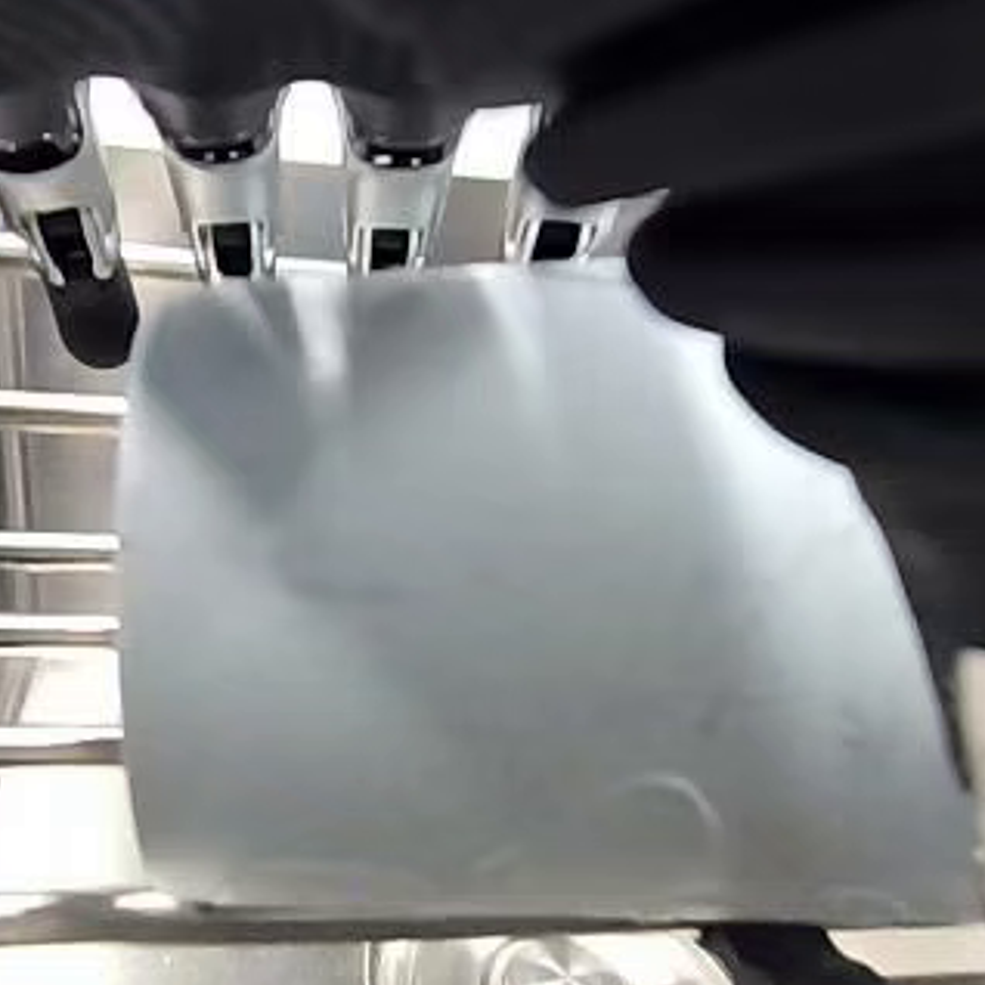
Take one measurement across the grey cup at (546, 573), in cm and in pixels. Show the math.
Real size ≈ 7.9 cm
Edges: (546, 264), (546, 918)
Size in pixels = 918 − 264 = 654 px
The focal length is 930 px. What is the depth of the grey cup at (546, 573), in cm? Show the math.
Distance from the camera = focal length × real size / size in pixels = 930 × 7.9 / 654 = 11.2 cm
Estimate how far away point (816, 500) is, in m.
0.106
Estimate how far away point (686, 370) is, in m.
0.112
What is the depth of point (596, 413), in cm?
11.0
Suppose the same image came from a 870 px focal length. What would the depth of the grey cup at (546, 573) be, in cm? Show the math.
Distance from the camera = focal length × real size / size in pixels = 870 × 7.9 / 654 = 10.5 cm
